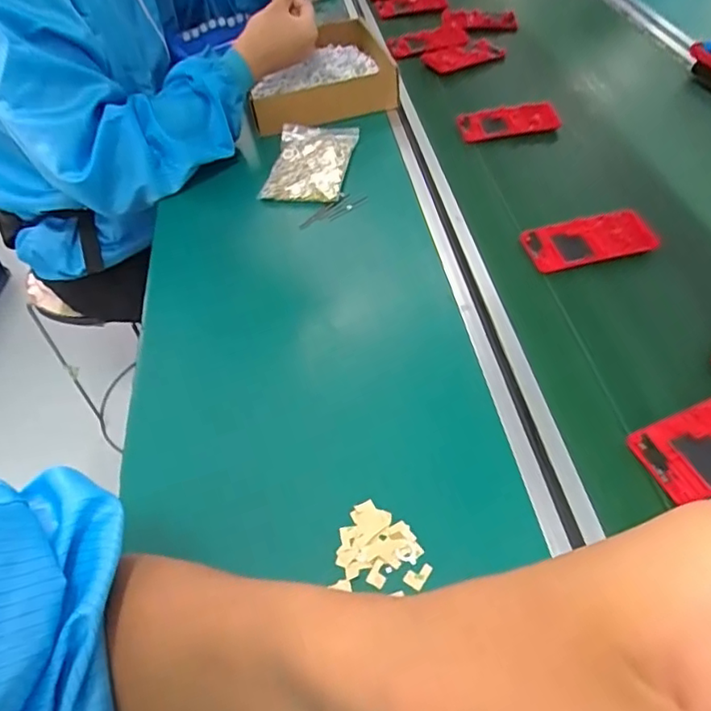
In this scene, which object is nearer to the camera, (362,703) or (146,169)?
(362,703)

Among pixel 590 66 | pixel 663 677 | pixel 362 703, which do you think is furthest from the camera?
pixel 590 66

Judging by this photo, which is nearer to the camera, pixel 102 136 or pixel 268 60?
pixel 102 136

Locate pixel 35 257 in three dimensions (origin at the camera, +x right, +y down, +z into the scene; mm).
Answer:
(-482, -147, 864)

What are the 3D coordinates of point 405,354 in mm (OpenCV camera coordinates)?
(72, -2, 820)

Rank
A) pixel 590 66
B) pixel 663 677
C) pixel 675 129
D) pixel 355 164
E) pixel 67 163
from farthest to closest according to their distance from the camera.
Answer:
pixel 590 66
pixel 675 129
pixel 355 164
pixel 67 163
pixel 663 677

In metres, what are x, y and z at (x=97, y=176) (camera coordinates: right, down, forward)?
(-0.304, -0.211, 0.676)

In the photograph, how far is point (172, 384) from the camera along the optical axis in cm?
75.0

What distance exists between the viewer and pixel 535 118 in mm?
740

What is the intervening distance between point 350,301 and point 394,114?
0.275 meters

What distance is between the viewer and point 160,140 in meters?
0.664

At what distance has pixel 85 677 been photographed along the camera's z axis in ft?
0.770

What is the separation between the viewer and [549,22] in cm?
103.6

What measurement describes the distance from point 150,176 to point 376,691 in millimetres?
677

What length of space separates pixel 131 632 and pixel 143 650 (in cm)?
1.0

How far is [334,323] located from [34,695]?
0.579 metres

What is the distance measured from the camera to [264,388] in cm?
81.2

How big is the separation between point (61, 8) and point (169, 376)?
1.383 feet

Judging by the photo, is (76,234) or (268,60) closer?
(268,60)

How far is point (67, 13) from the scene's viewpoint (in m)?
0.603

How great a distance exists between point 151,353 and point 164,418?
0.098 m

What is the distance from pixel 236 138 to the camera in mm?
762

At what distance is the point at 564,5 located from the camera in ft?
3.335
